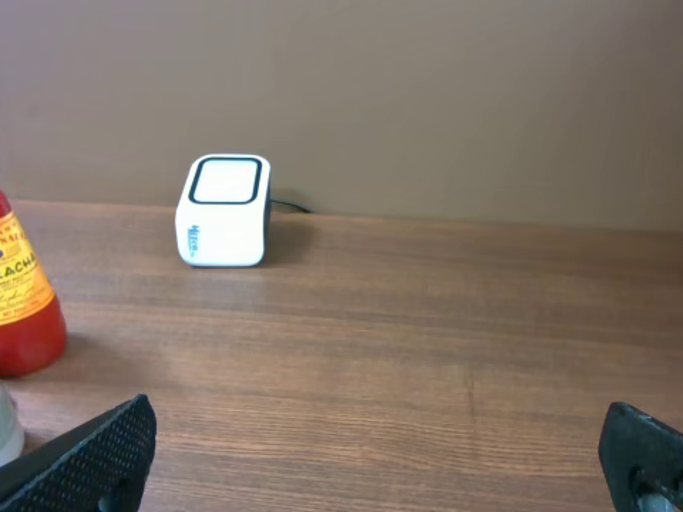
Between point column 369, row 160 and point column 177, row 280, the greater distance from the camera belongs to point column 369, row 160.
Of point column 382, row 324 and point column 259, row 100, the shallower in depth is point column 382, row 324.
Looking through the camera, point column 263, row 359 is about 37.6 centimetres away.
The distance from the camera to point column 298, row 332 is 40.6 centimetres.
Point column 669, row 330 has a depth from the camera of 40.6 centimetres.
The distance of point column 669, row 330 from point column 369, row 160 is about 38.5 centimetres.
